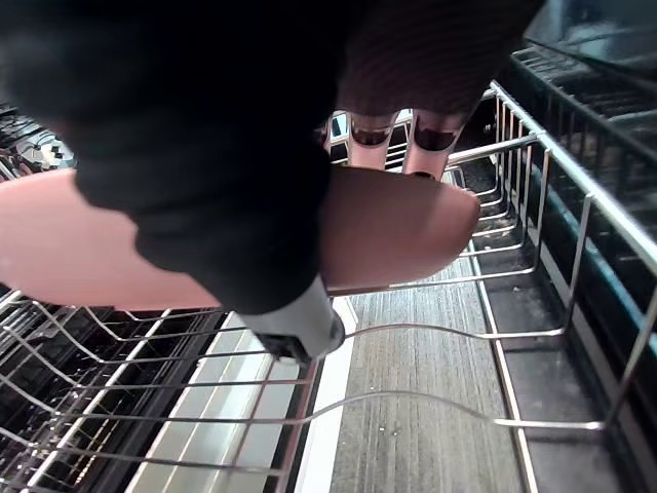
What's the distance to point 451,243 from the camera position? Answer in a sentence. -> Point 451,243 lies at roughly 0.102 m from the camera.
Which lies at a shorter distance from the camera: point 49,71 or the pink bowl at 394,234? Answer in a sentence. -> Between point 49,71 and the pink bowl at 394,234, the one closer to the camera is point 49,71.
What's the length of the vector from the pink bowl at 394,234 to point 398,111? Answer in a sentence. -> Between the pink bowl at 394,234 and point 398,111, the distance is 0.040 m.
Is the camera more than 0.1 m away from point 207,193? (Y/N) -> N.
